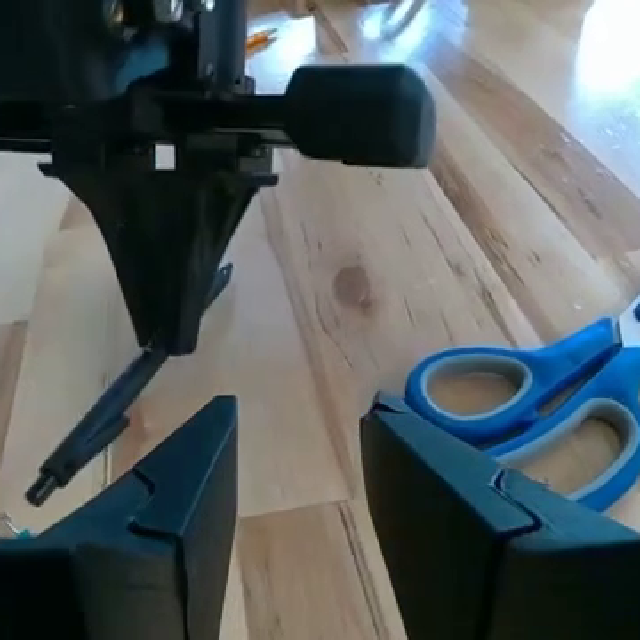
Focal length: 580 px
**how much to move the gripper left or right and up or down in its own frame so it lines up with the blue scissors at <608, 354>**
Right: 122 millimeters and down: 30 millimeters

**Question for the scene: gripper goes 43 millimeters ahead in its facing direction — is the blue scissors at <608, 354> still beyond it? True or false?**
True

